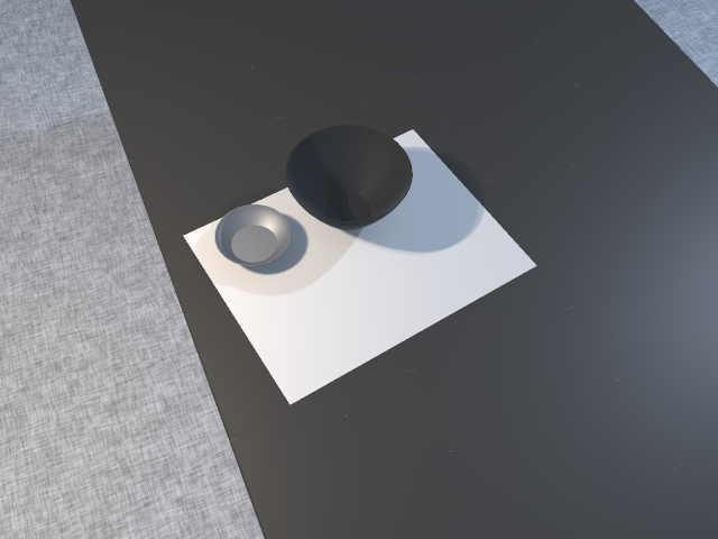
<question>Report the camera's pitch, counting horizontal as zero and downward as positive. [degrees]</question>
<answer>56</answer>
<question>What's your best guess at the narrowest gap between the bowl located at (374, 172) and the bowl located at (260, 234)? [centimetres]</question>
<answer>3.8</answer>
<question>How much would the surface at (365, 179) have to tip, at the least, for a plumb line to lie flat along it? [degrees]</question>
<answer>34</answer>
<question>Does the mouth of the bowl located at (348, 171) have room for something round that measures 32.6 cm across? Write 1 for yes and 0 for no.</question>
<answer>0</answer>
